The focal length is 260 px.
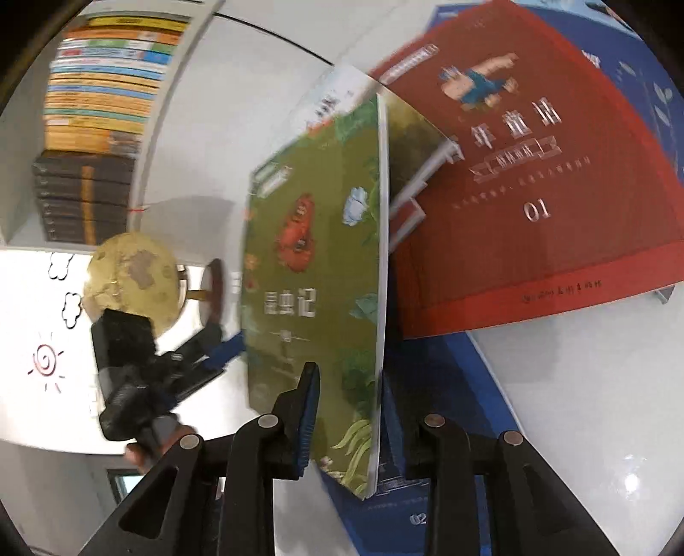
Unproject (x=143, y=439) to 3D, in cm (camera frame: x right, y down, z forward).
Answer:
(-18.1, 12.2, 16.1)

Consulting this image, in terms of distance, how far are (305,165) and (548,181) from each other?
0.498 feet

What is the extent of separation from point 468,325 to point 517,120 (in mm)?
107

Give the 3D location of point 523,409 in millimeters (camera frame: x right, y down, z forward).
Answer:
(80, 47, 91)

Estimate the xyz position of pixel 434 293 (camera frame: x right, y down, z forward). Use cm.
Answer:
(4.4, -0.5, 12.3)

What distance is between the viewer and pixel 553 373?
0.083 m

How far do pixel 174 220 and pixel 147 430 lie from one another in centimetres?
37.3

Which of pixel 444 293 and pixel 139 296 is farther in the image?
pixel 139 296

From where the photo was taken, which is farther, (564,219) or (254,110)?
(254,110)

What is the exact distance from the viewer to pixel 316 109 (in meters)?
0.209

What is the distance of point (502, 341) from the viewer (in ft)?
0.339

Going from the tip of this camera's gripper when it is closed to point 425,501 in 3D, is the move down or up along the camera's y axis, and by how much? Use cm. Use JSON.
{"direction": "down", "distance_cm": 7.9}

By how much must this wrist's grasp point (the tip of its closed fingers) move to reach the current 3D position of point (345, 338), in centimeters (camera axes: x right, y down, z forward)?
(-0.1, -2.0, -0.2)

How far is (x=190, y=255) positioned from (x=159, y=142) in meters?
0.282

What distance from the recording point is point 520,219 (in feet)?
0.297

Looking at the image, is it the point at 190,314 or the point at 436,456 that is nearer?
the point at 436,456

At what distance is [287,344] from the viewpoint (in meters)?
0.170

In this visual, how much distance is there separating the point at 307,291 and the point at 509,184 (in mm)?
124

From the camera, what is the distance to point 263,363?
19.7 centimetres

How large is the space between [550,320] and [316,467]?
205 mm

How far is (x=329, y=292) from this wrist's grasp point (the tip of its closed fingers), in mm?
44

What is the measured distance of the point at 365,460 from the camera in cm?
11.3

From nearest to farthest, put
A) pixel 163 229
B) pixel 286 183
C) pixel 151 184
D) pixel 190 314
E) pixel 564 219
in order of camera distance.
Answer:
pixel 564 219 < pixel 286 183 < pixel 151 184 < pixel 163 229 < pixel 190 314

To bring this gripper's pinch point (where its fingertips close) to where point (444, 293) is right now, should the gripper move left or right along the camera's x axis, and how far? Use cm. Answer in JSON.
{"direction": "right", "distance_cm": 4.6}

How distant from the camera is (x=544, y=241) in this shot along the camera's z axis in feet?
0.271

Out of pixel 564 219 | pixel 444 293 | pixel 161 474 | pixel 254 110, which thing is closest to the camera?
pixel 161 474

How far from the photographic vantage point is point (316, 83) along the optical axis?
0.815 ft
